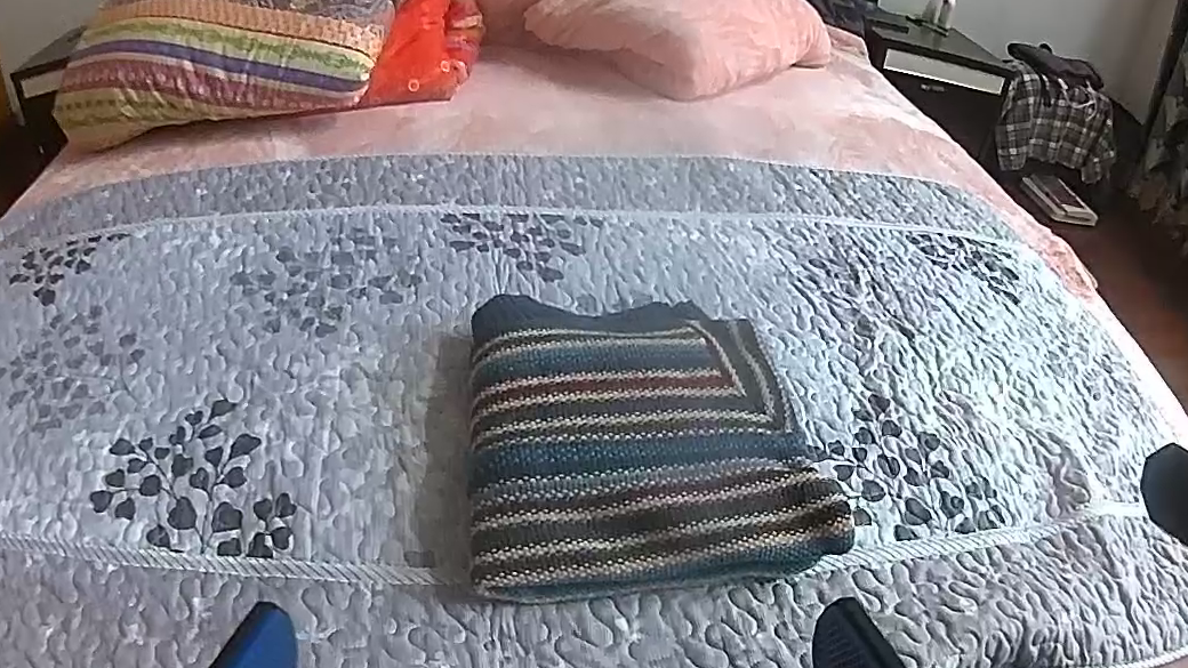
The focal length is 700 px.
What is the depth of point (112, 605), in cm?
41.7
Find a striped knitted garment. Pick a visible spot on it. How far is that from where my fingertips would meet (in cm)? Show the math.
Where the fingertips would meet: at (551, 592), depth ≈ 13.1 cm
Striped knitted garment: at (640, 451), depth ≈ 48.3 cm
Ahead = object depth - fingertip depth = 48.3 - 13.1 = 35.2 cm
Right of the fingertips ≈ 6.1 cm
Down from the fingertips ≈ -0.6 cm
Distance = √(ahead² + right² + down²) = √(35.2² + 6.1² + (-0.6)²) = 35.7 cm
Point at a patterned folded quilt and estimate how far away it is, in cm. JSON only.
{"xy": [246, 34], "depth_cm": 83.1}
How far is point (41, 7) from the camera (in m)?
1.545
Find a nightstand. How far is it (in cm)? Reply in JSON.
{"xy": [942, 63], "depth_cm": 160.1}
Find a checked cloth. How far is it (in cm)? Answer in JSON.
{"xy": [1057, 120], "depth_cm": 177.6}
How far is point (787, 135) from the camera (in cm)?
100.9
